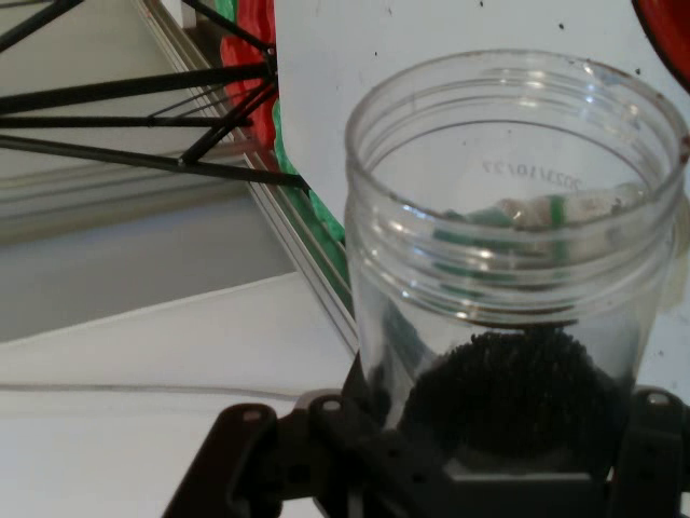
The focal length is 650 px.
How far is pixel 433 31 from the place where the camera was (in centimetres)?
42.2

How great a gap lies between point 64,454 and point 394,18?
549mm

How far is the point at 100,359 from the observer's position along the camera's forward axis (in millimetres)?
791

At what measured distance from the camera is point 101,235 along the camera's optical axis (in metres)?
1.007

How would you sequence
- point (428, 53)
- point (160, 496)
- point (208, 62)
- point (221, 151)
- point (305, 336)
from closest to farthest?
1. point (428, 53)
2. point (160, 496)
3. point (305, 336)
4. point (221, 151)
5. point (208, 62)

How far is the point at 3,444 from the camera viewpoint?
701 millimetres

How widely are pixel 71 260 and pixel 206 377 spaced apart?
32.4 centimetres

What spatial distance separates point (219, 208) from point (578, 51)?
0.827 metres

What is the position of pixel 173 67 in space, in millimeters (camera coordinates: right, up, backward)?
(-423, 470, -1615)

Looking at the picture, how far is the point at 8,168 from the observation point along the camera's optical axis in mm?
1043

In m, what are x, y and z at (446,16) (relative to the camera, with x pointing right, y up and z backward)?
(0.063, 0.149, -0.405)

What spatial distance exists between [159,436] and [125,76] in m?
1.157

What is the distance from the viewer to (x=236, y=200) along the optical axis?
43.04 inches

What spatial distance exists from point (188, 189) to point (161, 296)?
25.2cm

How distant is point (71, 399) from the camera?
74.3cm

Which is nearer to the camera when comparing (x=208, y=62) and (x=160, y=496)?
(x=160, y=496)

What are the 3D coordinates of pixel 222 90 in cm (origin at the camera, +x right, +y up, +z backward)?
(-22.9, 31.5, -122.2)

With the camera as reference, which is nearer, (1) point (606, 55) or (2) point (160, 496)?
(1) point (606, 55)

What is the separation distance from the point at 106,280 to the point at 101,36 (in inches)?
44.94

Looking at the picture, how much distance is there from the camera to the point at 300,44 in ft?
2.156

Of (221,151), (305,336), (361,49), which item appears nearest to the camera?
(361,49)

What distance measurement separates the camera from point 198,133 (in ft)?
3.778

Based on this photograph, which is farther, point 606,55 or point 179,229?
point 179,229
